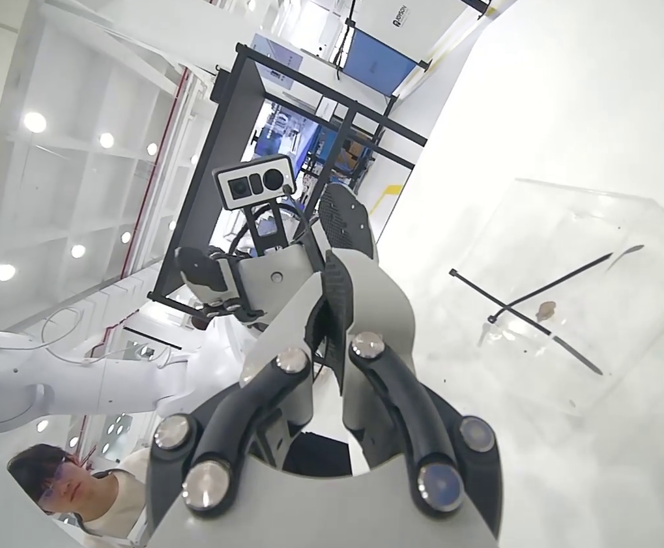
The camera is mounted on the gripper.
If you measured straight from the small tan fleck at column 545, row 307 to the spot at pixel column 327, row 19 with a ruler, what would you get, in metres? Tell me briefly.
Roughly 5.641 meters.
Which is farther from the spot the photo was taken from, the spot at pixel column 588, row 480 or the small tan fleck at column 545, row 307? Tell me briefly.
The farther one is the small tan fleck at column 545, row 307.
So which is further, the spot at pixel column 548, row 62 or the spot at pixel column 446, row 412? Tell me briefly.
The spot at pixel column 548, row 62 sits farther back.
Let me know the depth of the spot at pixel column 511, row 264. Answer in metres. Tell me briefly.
Close to 0.239 meters.
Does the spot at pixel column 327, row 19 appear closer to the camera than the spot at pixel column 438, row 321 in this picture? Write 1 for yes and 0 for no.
0
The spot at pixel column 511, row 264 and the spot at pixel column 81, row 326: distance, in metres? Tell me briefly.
Approximately 4.188 meters.
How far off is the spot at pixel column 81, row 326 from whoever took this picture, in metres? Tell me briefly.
Somewhere near 3.343 meters.
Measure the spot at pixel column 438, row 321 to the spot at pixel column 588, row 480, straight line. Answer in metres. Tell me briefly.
0.178 meters or so.
